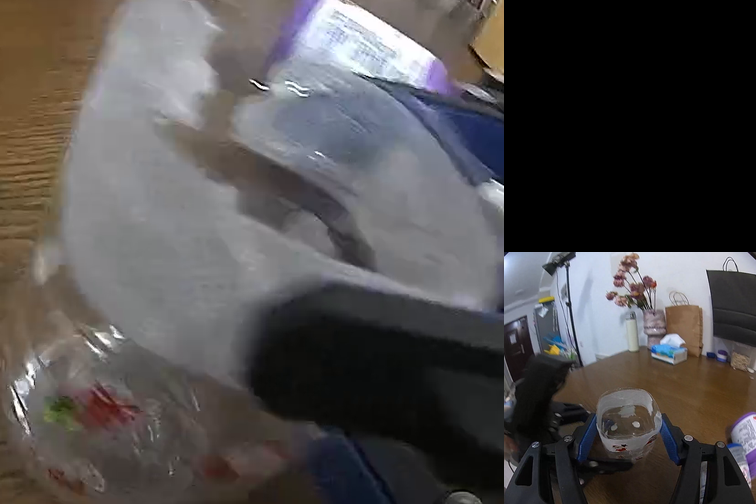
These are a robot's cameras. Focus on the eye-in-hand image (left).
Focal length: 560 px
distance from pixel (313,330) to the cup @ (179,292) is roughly 16 millimeters
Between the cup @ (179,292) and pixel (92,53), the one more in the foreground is the cup @ (179,292).
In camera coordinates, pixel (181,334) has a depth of 66 millimeters.
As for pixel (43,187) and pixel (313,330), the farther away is pixel (43,187).
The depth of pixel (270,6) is 386 millimeters.
